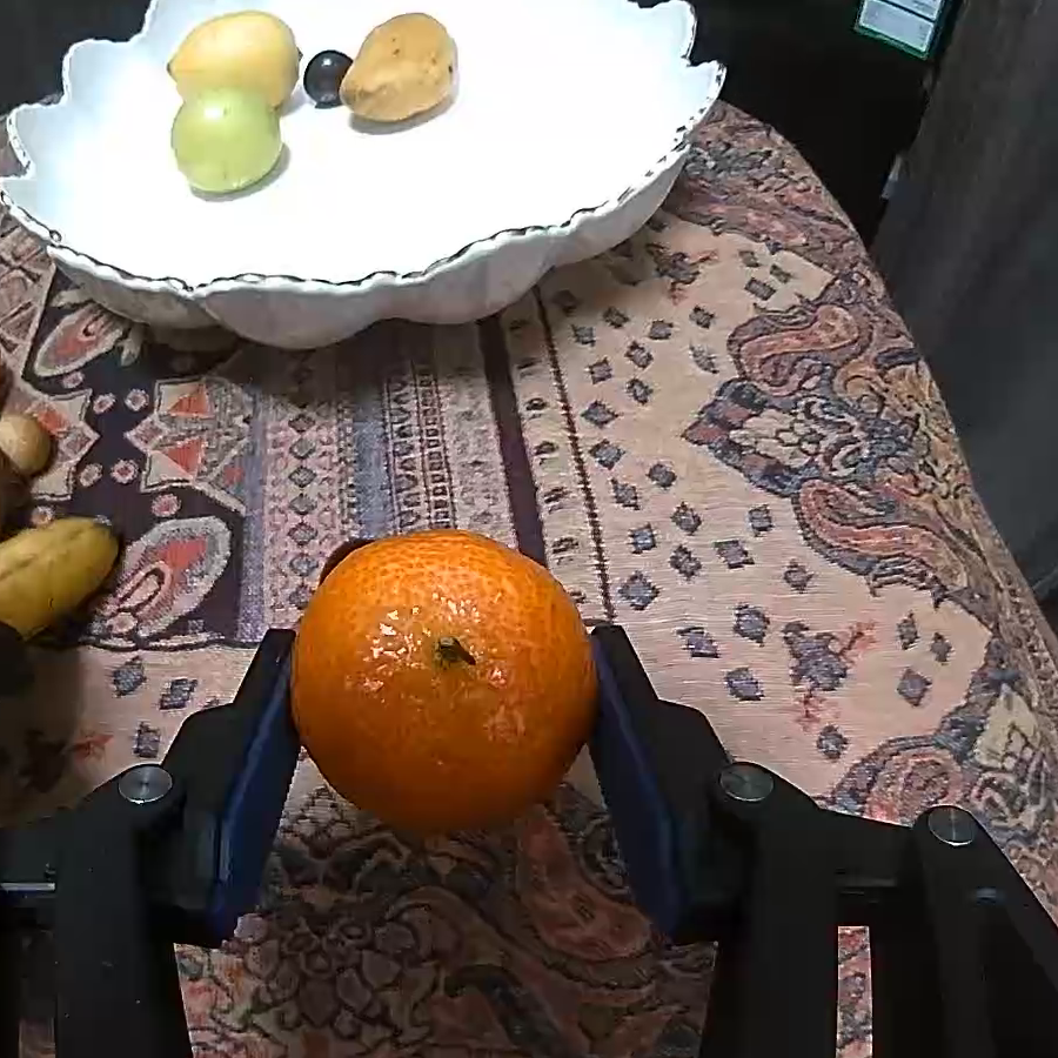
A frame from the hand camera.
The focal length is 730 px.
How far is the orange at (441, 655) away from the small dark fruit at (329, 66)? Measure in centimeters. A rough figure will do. 31
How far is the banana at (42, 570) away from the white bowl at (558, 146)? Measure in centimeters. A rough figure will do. 25
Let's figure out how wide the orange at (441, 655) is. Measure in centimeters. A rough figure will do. 4
